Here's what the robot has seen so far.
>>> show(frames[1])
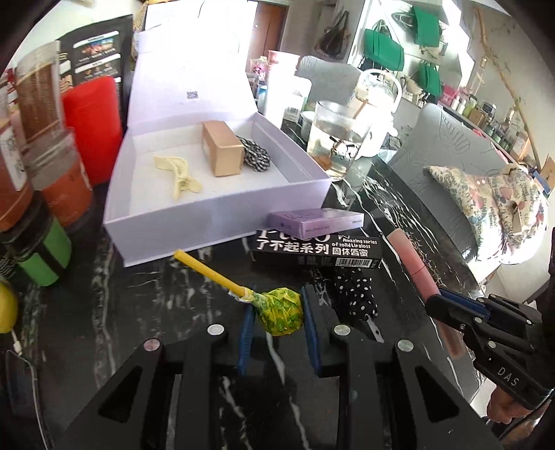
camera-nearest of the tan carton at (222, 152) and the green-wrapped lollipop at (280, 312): The green-wrapped lollipop
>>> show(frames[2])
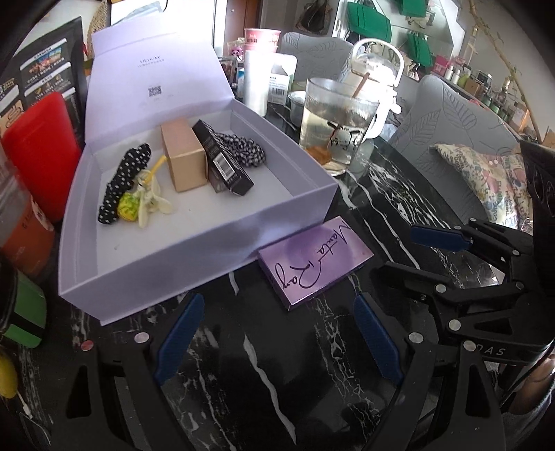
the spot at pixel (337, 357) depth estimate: 5 inches
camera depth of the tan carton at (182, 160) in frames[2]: 7 inches
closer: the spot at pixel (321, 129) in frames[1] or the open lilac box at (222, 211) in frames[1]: The open lilac box at (222, 211) in frames[1]
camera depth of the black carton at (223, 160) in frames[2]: 8 inches
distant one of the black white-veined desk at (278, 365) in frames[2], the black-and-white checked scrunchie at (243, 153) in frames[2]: The black-and-white checked scrunchie
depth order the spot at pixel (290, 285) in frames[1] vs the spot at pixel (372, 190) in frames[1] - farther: The spot at pixel (372, 190) in frames[1]
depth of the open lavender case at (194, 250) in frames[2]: 5 inches
